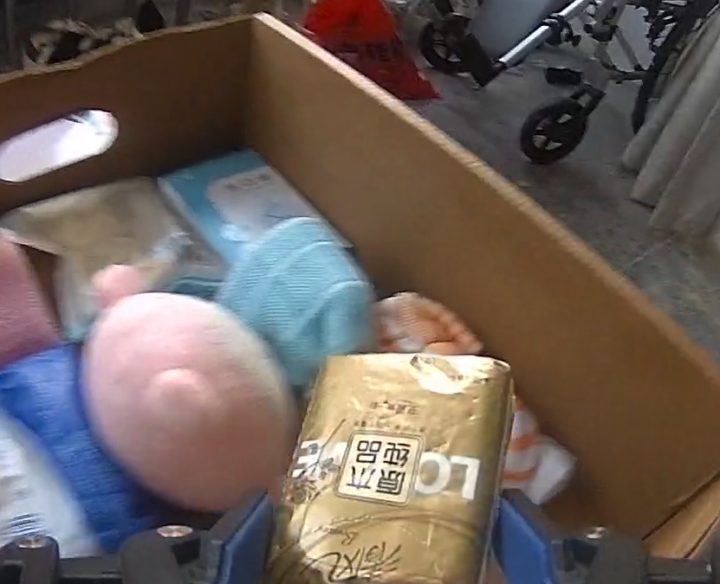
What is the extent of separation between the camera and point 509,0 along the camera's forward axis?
3.530ft

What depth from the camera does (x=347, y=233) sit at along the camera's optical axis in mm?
394

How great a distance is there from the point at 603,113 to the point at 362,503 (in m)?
1.58

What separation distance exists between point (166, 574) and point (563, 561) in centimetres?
6.1

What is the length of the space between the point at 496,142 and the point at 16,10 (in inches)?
43.22

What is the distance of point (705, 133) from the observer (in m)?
1.13

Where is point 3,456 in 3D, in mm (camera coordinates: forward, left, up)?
(225, 144, -63)

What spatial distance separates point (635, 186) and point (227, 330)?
1293 millimetres

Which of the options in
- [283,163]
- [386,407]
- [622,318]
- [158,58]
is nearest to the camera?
[386,407]

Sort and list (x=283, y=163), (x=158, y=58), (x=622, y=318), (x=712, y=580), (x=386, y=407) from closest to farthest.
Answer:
(x=712, y=580) → (x=386, y=407) → (x=622, y=318) → (x=158, y=58) → (x=283, y=163)

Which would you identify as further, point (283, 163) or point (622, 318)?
point (283, 163)

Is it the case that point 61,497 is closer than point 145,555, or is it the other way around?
point 145,555

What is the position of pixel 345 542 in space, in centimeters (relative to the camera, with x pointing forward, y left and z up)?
(12.5, 0.3, -5.1)

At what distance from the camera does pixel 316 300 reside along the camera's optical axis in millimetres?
296

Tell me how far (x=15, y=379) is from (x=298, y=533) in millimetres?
182

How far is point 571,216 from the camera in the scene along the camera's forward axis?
124.8 cm

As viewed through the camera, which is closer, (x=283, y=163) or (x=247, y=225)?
(x=247, y=225)

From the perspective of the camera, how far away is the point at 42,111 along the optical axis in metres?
0.33

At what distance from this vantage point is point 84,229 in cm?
33.8

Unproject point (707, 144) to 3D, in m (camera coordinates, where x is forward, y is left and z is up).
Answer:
(1.149, -0.694, 0.312)

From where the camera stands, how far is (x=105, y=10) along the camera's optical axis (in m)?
1.30

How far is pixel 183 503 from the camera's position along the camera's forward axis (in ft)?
0.79

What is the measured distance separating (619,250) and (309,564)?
3.982 ft
